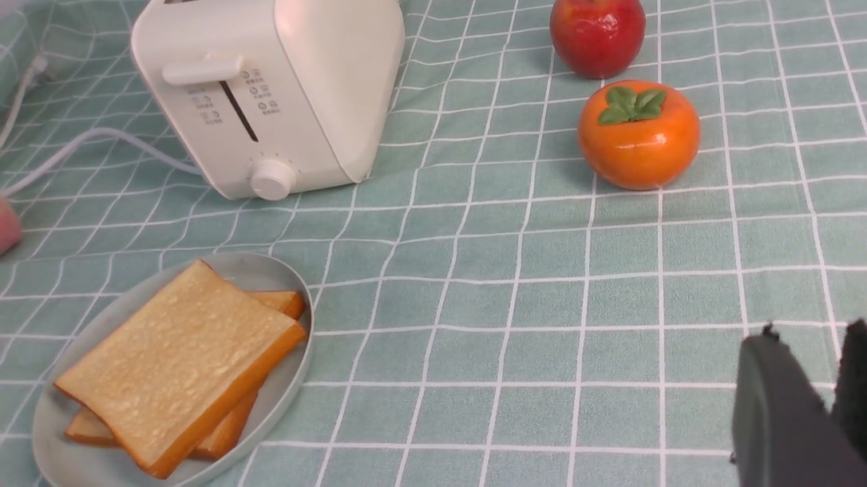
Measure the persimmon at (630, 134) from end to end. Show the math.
Physical span ≈ 8.3 cm
Endpoints: (577, 134), (699, 134)
Span in the image = 699 − 577 = 122 px
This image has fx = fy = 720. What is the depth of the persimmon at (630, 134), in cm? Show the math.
Depth = focal length × physical span / span in the image = 720 × 8.3 / 122 = 49.0 cm
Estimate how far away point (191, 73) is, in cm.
47.6
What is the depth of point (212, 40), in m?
0.48
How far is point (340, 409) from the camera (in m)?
0.44
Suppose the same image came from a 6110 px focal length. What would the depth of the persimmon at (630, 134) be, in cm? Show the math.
Depth = focal length × physical span / span in the image = 6110 × 8.3 / 122 = 415.7 cm
